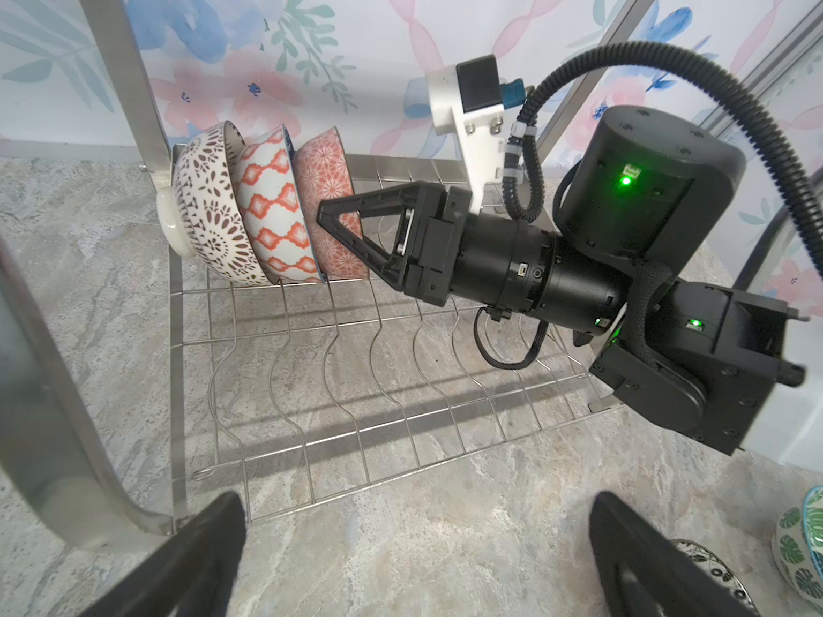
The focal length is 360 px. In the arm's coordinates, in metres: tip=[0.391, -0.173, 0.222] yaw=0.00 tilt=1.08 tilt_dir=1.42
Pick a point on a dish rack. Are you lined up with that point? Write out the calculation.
Dish rack: at (335, 388)
Going straight down, the gripper lands at: (337, 544)
Error right in the image ≈ -0.016 m
Error up in the image ≈ 0.108 m
Image right, in the arm's axes = (cos(yaw), sin(yaw)) = (cos(0.00), sin(0.00)) = (1.000, 0.000)
Image up, in the arm's axes = (-sin(yaw), cos(yaw)) = (0.000, 1.000)
Move = error right · image right + error up · image up = -0.016 · (1.000, 0.000) + 0.108 · (0.000, 1.000) = (-0.016, 0.108) m
Goal = tip + move = (0.391, -0.173) + (-0.016, 0.108) = (0.375, -0.065) m
Distance to move = √((-0.016)² + 0.108²) = 0.109 m
Lined up (within 0.02 m)? 0.109 ≥ 0.02, so no
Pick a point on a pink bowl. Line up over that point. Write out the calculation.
Pink bowl: at (267, 194)
Going straight down, the gripper lands at: (337, 544)
Error right in the image ≈ -0.081 m
Error up in the image ≈ 0.178 m
Image right, in the arm's axes = (cos(yaw), sin(yaw)) = (cos(0.00), sin(0.00)) = (1.000, 0.000)
Image up, in the arm's axes = (-sin(yaw), cos(yaw)) = (0.000, 1.000)
Move = error right · image right + error up · image up = -0.081 · (1.000, 0.000) + 0.178 · (0.000, 1.000) = (-0.081, 0.178) m
Goal = tip + move = (0.391, -0.173) + (-0.081, 0.178) = (0.310, 0.005) m
Distance to move = √((-0.081)² + 0.178²) = 0.196 m
Lined up to begin with (within 0.02 m)? 0.196 ≥ 0.02, so no
